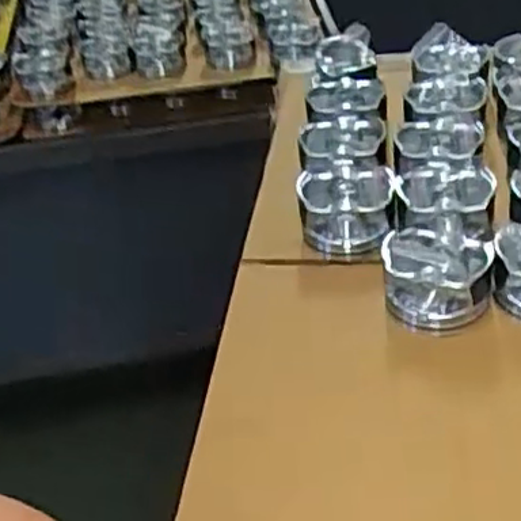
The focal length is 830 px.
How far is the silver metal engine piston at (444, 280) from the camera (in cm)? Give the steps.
Edges: (383, 279), (491, 279)
Real size ≈ 8.3 cm
Apparent size = 491 − 383 = 108 px
Depth = focal length × real size ÷ apparent size = 830 × 8.3 ÷ 108 = 63.8 cm
